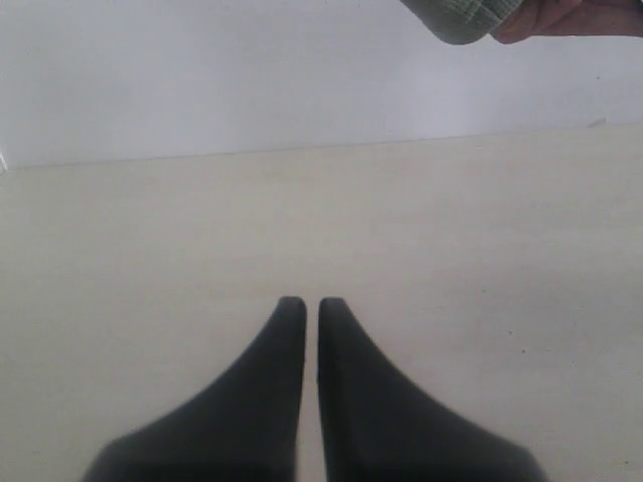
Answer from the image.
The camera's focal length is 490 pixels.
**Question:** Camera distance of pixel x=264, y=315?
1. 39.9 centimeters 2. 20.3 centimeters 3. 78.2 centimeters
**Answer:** 1

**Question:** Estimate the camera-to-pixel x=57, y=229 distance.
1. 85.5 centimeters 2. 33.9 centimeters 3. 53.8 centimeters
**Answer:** 3

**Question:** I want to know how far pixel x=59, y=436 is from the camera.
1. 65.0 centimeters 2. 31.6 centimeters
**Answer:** 2

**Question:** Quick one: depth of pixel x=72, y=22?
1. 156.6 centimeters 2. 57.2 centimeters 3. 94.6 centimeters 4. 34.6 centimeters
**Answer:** 2

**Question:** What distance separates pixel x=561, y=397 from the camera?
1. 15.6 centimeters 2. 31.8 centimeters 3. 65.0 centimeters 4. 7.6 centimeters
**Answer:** 2

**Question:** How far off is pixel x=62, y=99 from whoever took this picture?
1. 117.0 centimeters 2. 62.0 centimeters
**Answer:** 2

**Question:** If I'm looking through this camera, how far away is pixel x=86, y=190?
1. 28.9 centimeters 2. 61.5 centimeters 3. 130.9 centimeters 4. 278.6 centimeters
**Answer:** 2

